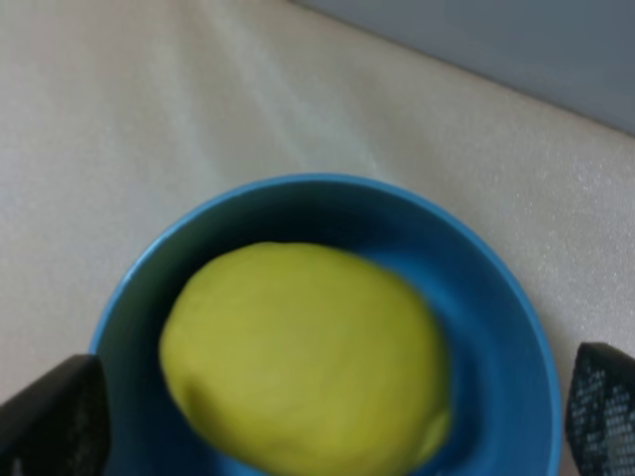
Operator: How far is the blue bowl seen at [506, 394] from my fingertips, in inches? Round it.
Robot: Around 2 inches.
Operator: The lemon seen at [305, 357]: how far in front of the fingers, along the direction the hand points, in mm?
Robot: Around 16 millimetres.
